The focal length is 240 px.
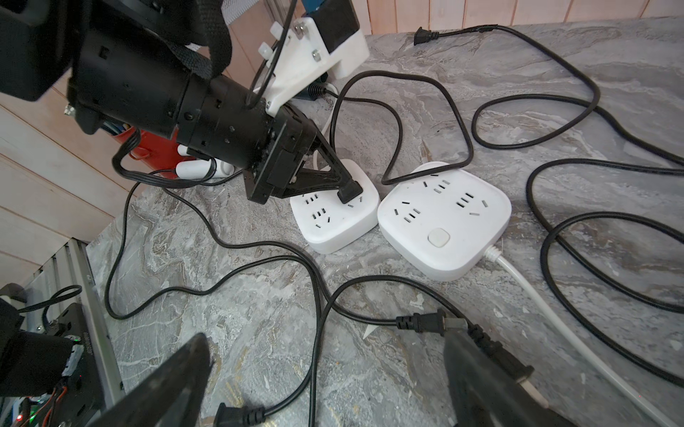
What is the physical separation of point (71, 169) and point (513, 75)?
2.613 feet

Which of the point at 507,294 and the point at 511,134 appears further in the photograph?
the point at 511,134

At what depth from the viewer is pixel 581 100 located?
266 millimetres

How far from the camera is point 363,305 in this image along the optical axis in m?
0.236

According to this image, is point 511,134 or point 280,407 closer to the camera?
point 280,407

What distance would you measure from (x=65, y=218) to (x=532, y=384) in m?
0.779

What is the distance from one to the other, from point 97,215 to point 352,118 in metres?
0.597

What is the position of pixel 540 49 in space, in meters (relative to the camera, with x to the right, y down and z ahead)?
(0.296, -0.209, 0.332)

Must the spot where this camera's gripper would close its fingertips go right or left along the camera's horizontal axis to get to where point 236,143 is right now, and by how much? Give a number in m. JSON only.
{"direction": "left", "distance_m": 0.068}

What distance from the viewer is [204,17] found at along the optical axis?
0.131 metres

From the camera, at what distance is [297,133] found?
0.534ft

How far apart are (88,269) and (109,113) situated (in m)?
0.463

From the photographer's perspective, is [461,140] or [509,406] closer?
[509,406]

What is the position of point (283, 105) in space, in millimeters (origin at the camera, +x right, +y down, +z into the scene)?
(-33, -71, 174)

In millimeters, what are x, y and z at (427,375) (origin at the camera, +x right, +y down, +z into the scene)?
(79, 123, 191)

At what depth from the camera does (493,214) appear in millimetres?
209

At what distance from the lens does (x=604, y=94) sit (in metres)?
0.265

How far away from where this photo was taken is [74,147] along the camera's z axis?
1.563ft

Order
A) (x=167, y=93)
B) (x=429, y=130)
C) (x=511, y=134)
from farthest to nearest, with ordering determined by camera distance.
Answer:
(x=429, y=130)
(x=511, y=134)
(x=167, y=93)

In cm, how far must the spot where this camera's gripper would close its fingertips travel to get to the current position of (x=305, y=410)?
15.9

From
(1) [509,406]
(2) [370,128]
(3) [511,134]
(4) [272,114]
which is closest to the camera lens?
(1) [509,406]

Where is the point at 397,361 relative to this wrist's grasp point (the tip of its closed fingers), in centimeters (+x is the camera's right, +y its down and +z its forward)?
(5.8, 6.9, 10.7)

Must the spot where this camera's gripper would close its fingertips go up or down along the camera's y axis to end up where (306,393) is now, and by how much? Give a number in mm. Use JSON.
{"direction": "down", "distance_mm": 102}

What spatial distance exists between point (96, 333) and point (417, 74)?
0.613 metres

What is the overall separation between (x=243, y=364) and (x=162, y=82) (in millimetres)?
244

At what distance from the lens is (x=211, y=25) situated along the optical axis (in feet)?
0.439

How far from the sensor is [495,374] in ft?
0.238
